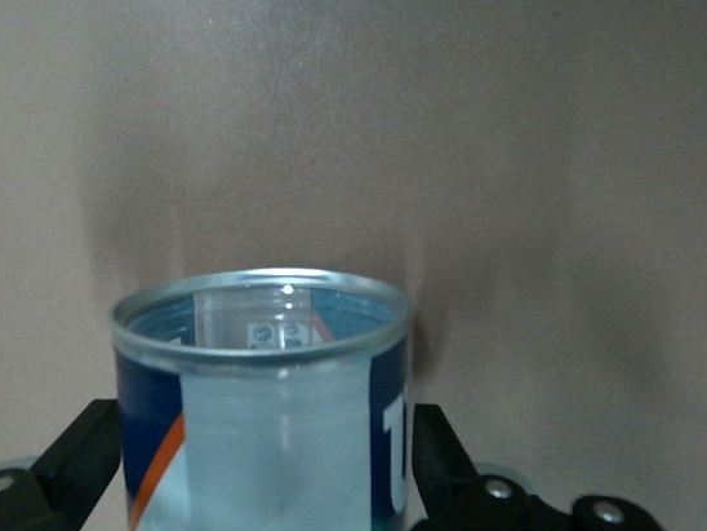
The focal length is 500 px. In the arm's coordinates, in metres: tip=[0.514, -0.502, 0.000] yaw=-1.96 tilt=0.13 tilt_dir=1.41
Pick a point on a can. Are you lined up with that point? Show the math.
Can: at (261, 379)
Spot straight below the gripper: (270, 422)
Offset right in the picture ≈ 0.013 m
Offset up in the picture ≈ 0.044 m
Picture right, in the arm's axes = (cos(yaw), sin(yaw)) = (cos(-1.96), sin(-1.96)) = (-0.379, -0.925)
Picture up, in the arm's axes = (-sin(yaw), cos(yaw)) = (0.925, -0.379)
Move = offset right * picture right + offset up * picture up = 0.013 * (-0.379, -0.925) + 0.044 * (0.925, -0.379) = (0.036, -0.029) m
Goal = tip + move = (0.514, -0.502) + (0.036, -0.029) = (0.550, -0.531) m
Length of the move = sqrt(0.036^2 + (-0.029)^2) = 0.046 m
Lined up (within 0.02 m)? 0.046 >= 0.02, so no
